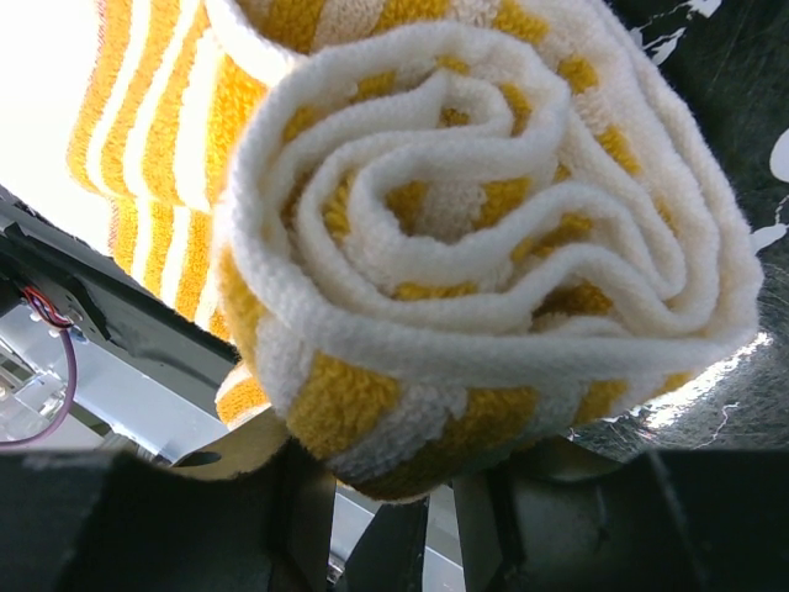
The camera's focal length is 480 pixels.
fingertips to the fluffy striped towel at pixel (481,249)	8.7 centimeters
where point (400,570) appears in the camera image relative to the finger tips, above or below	below
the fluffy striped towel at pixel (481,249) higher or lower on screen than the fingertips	higher
